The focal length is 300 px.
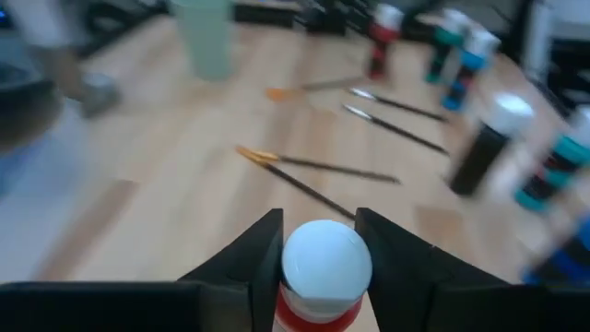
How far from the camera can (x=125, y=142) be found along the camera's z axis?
33.7 centimetres

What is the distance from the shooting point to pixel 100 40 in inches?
19.85

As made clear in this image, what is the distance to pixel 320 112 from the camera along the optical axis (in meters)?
0.400

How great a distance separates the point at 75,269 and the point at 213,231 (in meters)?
0.105

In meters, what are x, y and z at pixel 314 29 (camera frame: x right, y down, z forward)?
(0.037, -0.286, 0.608)

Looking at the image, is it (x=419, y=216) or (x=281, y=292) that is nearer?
(x=281, y=292)

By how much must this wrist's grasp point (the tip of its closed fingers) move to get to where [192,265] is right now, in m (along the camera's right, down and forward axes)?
(-0.092, 0.056, 0.124)

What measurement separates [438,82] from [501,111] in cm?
25.7

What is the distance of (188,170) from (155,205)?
51 millimetres

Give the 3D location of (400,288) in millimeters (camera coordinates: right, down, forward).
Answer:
(25, 28, 71)

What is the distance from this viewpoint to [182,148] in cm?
33.5

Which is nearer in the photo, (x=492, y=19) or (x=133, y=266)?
(x=133, y=266)

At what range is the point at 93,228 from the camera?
0.253 m

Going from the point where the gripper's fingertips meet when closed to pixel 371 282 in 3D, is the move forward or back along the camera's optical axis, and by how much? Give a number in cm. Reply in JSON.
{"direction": "back", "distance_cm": 2.2}

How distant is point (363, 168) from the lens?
325 millimetres

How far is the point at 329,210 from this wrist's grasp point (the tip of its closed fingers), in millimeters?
174

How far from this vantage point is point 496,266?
0.246 metres

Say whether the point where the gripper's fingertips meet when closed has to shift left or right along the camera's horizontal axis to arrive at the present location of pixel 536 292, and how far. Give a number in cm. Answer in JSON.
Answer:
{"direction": "right", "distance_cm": 2.0}

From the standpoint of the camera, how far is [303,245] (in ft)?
0.293

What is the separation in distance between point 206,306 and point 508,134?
0.949 ft

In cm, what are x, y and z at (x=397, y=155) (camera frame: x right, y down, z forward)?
(11.6, -1.6, 34.4)

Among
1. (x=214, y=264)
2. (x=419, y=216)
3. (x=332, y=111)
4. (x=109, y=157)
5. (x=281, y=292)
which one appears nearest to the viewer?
(x=214, y=264)

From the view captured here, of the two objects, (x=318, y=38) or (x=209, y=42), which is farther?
(x=318, y=38)

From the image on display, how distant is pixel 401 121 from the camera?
15.55 inches

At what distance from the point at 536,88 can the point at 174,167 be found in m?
0.564

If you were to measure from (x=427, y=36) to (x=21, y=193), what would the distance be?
26.48 inches

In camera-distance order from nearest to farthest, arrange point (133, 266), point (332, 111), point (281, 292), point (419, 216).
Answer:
point (281, 292)
point (133, 266)
point (419, 216)
point (332, 111)
